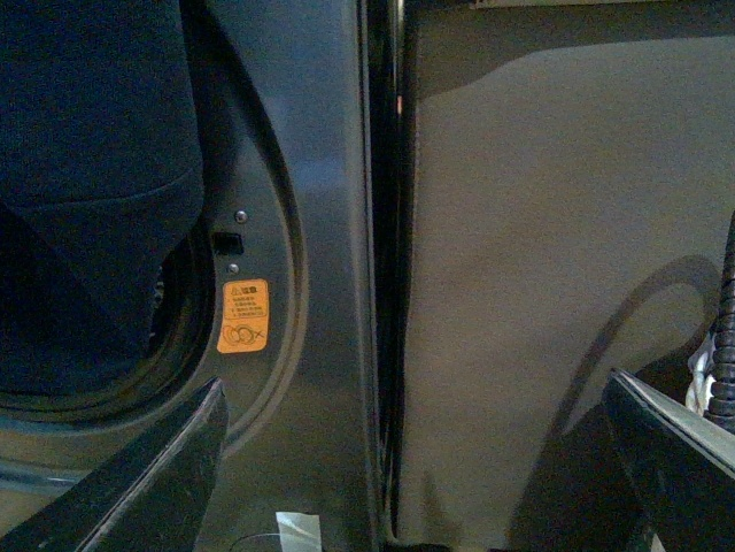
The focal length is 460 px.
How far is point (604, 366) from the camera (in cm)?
33.7
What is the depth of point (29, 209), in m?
0.192
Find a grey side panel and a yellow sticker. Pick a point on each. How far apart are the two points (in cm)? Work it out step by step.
Grey side panel: at (540, 253), depth ≈ 29.6 cm
Yellow sticker: at (244, 315), depth ≈ 31.9 cm
Offset across the image ≈ 20.2 cm
Depth offset = 31.9 − 29.6 = 2.3 cm
Distance = √(offset across the image² + depth offset²) = √(20.2² + 2.3²) = 20.3 cm
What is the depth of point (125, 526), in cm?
6.6
